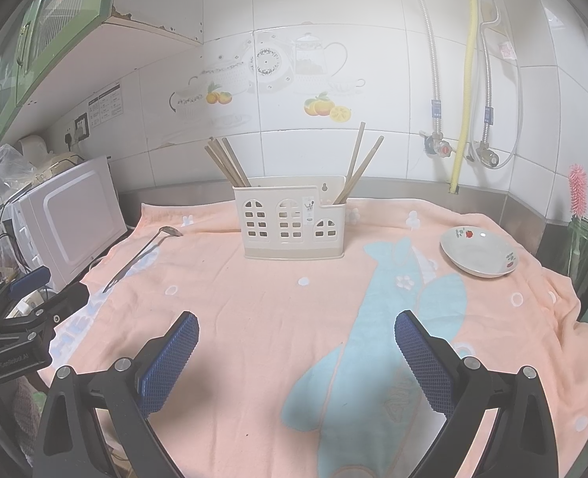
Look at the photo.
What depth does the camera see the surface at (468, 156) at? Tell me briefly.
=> 44.4 cm.
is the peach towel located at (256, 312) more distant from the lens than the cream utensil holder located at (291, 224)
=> no
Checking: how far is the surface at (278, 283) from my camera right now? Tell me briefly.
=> 40.1 cm from the camera.
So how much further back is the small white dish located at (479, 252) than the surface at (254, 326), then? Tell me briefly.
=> 9.2 cm.
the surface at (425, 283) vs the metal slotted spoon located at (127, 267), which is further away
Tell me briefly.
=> The metal slotted spoon located at (127, 267), it's more distant.
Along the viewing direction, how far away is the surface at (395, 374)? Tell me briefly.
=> About 23.7 cm.
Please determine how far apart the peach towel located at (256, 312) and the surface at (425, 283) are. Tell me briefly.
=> Straight line: 28.6 cm.
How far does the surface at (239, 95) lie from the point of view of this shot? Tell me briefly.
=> 46.8 cm, roughly.
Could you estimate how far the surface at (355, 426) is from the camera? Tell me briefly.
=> 18.7 cm or so.
